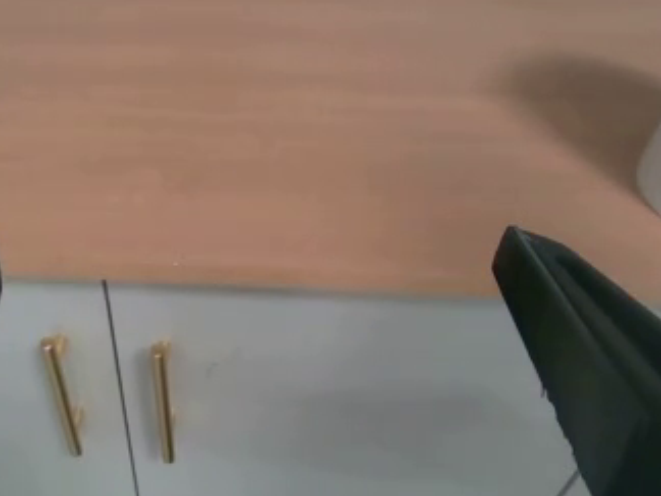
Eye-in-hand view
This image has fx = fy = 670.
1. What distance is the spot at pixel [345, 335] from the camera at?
0.505 meters
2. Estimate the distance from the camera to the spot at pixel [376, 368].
0.535 meters
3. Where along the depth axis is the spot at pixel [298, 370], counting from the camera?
0.532 meters
